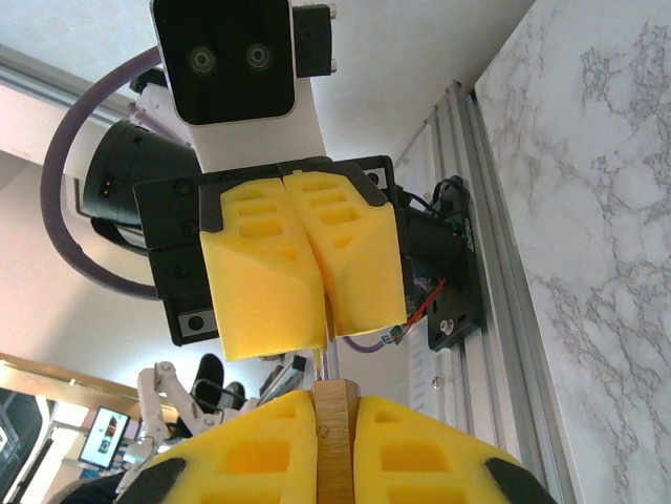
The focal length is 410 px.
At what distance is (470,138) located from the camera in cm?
50.5

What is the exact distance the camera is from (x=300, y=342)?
89 millimetres

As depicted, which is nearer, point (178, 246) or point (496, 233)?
point (178, 246)

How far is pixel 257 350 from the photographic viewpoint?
96 millimetres

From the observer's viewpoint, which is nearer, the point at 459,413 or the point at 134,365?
the point at 459,413

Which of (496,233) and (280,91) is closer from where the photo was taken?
(280,91)

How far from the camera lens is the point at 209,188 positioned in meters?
0.128

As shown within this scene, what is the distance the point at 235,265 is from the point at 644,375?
215 mm

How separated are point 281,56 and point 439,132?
499 millimetres

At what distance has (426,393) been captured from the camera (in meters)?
0.380

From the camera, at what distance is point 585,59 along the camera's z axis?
1.095ft

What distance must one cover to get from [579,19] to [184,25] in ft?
1.252

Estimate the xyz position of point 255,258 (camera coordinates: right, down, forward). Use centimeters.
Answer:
(-1.8, 0.1, 9.2)

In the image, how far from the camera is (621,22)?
0.311m

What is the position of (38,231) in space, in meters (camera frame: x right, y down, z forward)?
(-2.220, -0.179, 3.055)

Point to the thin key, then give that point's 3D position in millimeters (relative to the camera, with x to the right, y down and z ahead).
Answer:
(321,364), at (-3, 24, 90)

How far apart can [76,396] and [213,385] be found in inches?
77.13

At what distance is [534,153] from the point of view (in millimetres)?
355
